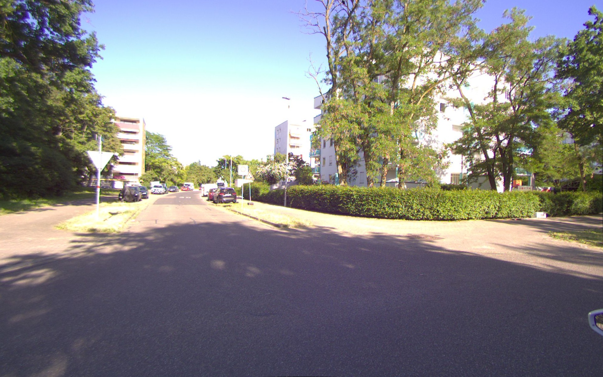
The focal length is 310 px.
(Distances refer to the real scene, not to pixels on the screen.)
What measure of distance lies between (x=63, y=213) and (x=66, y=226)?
475 cm

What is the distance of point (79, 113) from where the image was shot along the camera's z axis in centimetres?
3477

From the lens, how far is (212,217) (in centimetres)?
1526

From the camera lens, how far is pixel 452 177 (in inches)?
1648

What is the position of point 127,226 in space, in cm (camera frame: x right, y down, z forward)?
(-657, 130, 1155)

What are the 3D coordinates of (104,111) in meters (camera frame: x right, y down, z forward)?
(-23.94, -9.17, 37.18)

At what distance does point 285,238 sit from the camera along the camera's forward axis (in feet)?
31.5

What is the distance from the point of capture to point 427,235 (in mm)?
10732

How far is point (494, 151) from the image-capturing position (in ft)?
89.7

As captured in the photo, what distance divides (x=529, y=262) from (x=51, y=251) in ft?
37.0

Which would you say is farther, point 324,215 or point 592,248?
point 324,215

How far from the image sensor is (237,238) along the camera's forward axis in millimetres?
9322

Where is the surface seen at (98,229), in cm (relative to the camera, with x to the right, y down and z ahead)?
(-696, 127, 1049)

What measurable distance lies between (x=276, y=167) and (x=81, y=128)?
26568 mm

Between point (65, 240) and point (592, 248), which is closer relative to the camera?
point (65, 240)

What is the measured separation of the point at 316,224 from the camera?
13.4 metres

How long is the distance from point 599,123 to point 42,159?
36.1 m

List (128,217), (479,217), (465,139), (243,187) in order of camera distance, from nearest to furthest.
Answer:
(128,217) < (479,217) < (465,139) < (243,187)

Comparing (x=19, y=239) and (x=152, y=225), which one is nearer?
(x=19, y=239)

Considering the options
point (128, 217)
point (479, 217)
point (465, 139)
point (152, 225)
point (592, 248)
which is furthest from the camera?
point (465, 139)

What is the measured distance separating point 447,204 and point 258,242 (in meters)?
10.8

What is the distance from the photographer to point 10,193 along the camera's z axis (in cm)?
2132

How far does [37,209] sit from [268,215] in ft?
36.9
